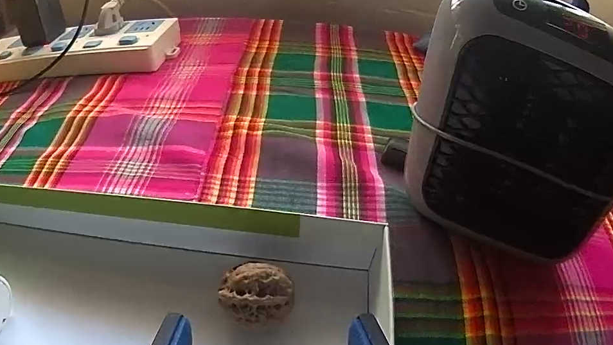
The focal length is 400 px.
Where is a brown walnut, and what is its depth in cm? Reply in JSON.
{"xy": [257, 293], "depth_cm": 15.4}
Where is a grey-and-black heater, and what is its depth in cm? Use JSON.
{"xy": [533, 114], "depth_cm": 13.3}
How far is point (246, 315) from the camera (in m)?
0.153
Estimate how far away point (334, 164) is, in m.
0.237
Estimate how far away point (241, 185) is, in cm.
22.9
